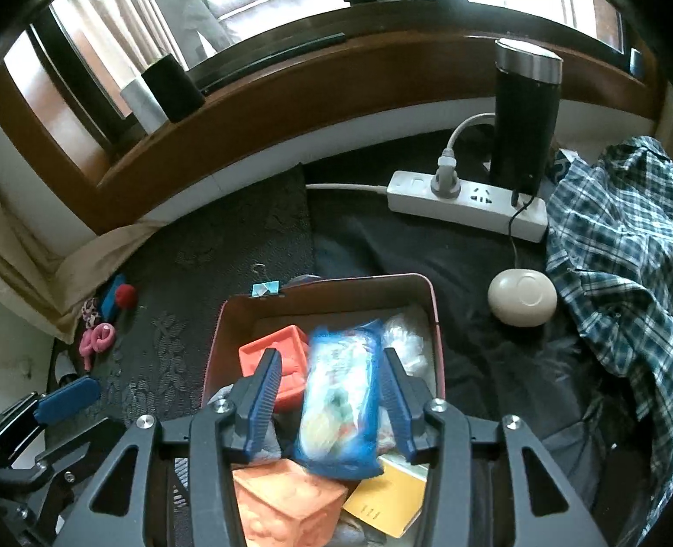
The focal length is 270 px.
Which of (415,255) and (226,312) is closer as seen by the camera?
(226,312)

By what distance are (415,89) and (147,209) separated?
511 millimetres

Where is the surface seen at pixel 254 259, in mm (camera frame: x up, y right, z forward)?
(18, -102, 320)

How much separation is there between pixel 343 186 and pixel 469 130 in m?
0.250

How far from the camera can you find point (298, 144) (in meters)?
0.378

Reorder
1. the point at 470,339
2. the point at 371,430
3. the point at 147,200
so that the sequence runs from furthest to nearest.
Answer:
the point at 147,200 > the point at 470,339 > the point at 371,430

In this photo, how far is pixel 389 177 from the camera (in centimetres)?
33.5

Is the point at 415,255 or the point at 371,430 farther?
the point at 415,255

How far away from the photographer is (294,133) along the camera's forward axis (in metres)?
0.362

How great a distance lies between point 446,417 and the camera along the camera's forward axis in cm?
6.9

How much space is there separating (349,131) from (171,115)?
27.6 centimetres

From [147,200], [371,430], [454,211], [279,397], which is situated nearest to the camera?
[371,430]

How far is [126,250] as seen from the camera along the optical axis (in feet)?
1.389

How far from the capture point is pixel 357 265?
0.274 meters

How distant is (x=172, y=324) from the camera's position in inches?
12.05

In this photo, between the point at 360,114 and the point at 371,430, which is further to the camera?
the point at 360,114

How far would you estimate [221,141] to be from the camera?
343 mm

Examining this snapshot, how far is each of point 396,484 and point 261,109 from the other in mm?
434

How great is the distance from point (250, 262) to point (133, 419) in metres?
0.283

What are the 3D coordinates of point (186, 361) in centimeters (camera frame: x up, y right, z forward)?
(-10.4, -18.0, 26.9)

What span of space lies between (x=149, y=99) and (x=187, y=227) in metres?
0.239

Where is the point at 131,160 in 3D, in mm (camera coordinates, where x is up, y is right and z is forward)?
(195, -336, 313)

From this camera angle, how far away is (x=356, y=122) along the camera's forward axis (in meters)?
0.360
